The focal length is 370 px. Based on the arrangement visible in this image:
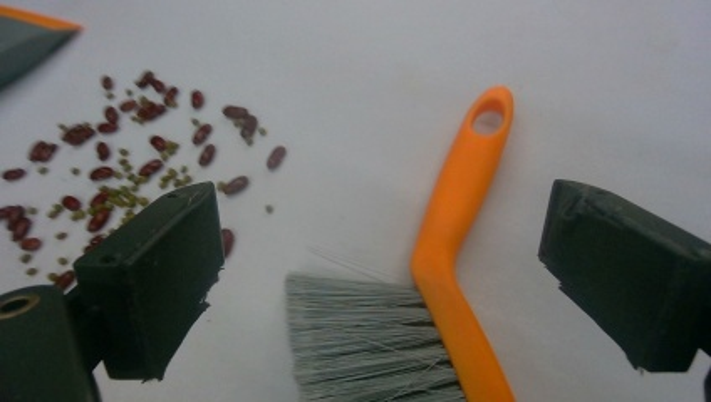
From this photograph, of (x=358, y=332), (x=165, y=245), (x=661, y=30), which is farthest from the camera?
(x=661, y=30)

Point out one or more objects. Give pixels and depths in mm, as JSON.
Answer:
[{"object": "orange handle", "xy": [460, 208], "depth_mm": 166}, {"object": "beans", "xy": [123, 163], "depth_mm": 238}]

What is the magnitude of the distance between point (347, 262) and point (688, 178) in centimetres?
16.3

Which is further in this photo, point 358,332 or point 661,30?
point 661,30

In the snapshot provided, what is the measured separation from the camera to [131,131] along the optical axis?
25.3cm

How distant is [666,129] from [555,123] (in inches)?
1.98

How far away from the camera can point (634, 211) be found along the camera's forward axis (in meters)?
0.073

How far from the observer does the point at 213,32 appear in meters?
0.289

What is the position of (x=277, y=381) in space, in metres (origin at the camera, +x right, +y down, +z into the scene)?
(-0.034, 0.080, 0.160)

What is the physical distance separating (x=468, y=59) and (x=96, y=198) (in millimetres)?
250

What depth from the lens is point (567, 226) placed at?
82mm

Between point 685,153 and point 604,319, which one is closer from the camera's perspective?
point 604,319

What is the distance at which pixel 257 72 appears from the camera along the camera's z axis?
25.7 centimetres

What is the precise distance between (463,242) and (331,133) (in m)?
0.101

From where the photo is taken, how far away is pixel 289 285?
0.179 meters

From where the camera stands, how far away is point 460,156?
0.583 feet

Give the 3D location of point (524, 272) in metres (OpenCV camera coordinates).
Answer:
(0.075, 0.032, 0.162)

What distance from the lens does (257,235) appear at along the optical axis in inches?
7.72
